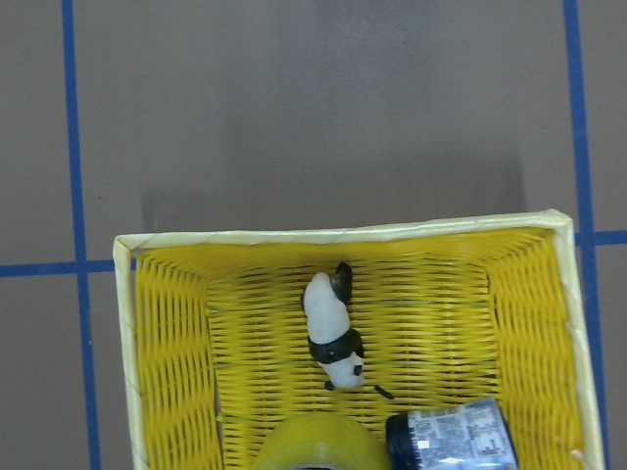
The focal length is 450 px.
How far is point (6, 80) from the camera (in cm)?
38.9
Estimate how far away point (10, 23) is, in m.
0.388
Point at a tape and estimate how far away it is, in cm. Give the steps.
Location: (318, 440)
Edge pixels: (265, 441), (378, 441)
Size in the image = 378 − 265 = 113 px
True size ≈ 8.3 cm
Distance from the camera = focal length × true size / size in the image = 450 × 8.3 / 113 = 33.1 cm
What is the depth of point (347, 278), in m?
0.328
